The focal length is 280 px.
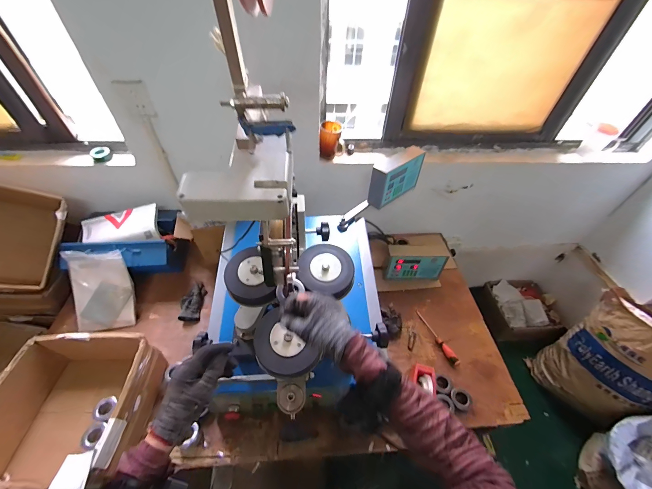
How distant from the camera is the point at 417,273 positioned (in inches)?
43.44

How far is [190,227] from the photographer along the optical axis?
1008 millimetres

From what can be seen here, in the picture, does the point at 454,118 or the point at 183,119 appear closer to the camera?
the point at 183,119

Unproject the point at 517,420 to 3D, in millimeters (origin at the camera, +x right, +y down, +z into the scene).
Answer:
(560, 514, 807)

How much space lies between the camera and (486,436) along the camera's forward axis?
1221 mm

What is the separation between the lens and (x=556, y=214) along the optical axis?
4.524ft

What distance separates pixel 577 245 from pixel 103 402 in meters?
2.056

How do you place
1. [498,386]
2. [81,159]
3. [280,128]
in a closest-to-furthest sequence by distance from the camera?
[280,128] < [498,386] < [81,159]

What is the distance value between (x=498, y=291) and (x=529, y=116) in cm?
100.7

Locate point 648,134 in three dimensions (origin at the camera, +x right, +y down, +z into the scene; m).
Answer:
(1.238, -0.423, 1.061)

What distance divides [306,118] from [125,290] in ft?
2.798

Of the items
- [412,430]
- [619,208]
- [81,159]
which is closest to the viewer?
[412,430]

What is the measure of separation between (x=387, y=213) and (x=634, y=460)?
131.0 centimetres

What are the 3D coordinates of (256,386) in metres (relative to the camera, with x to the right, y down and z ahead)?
(-0.176, 0.358, 0.696)

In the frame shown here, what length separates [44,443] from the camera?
2.419ft

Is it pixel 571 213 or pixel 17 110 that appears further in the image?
pixel 571 213

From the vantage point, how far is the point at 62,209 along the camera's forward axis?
0.942m

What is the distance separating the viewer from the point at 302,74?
81.5cm

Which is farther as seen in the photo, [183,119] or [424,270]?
[424,270]

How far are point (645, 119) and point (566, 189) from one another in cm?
33.8

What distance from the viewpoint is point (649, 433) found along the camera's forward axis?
111.9 cm

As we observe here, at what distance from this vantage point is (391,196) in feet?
3.171

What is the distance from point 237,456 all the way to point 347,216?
0.768 metres
